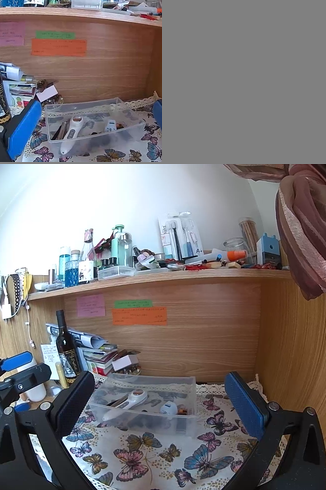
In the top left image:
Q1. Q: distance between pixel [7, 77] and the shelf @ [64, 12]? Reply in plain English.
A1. About 27.0 cm, straight-line.

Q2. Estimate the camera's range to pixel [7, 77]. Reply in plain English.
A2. Estimated at 37.8 cm.

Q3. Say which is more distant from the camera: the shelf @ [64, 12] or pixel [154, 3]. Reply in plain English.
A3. pixel [154, 3]

